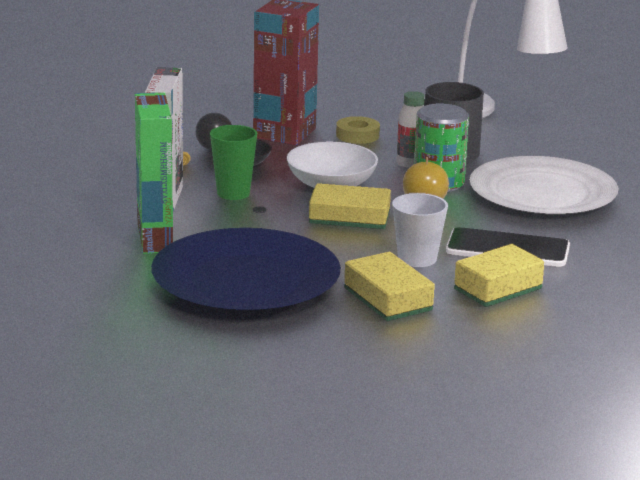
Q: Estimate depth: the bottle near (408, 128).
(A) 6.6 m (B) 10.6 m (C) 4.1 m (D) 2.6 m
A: (D) 2.6 m
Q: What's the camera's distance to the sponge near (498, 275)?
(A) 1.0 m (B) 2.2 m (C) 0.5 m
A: (B) 2.2 m
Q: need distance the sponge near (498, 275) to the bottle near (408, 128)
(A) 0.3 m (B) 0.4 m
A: (B) 0.4 m
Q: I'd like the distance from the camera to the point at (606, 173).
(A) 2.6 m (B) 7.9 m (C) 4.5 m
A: (A) 2.6 m
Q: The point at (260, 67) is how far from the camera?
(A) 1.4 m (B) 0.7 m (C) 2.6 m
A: (C) 2.6 m
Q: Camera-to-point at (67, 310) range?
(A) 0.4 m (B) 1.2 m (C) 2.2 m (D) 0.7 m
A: (C) 2.2 m
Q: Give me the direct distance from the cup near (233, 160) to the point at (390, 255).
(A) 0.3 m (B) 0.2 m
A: (A) 0.3 m
